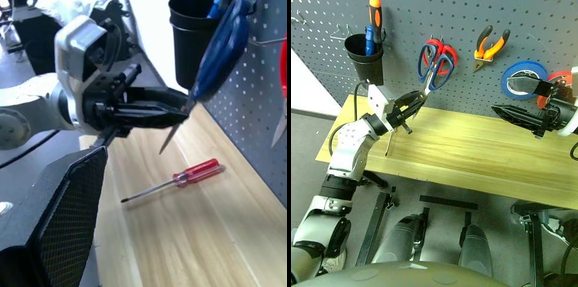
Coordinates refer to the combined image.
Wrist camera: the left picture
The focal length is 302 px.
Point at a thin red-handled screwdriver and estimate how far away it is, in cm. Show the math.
Pixel: (176, 178)
Opposite edges: (120, 202), (220, 164)
Size in the image = sqrt((220 - 120)**2 + (202 - 164)**2) = 107 px
True size ~ 18.1 cm
Depth = focal length * true size / size in the image = 302 * 18.1 / 107 = 51.1 cm
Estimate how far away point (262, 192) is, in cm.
48.1
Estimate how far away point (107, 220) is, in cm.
45.7
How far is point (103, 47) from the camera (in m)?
0.29
